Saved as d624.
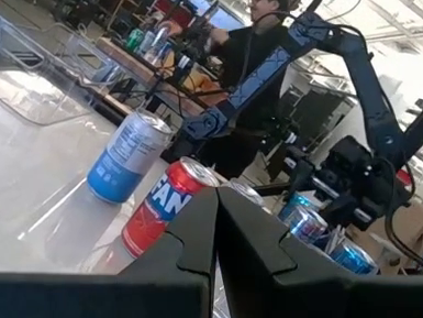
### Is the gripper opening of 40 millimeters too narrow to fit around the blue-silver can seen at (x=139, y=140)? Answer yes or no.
yes

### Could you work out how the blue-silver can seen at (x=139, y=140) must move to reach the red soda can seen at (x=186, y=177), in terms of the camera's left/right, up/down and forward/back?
right by 60 millimeters; down by 40 millimeters; back by 71 millimeters

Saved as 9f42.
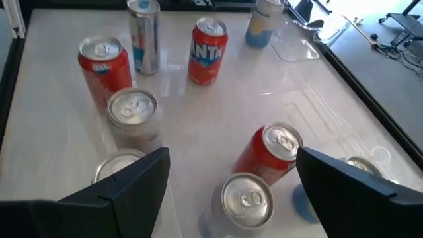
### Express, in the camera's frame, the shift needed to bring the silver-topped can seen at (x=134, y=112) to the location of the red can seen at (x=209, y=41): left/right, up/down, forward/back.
right by 83 millimeters; up by 124 millimeters; forward by 120 millimeters

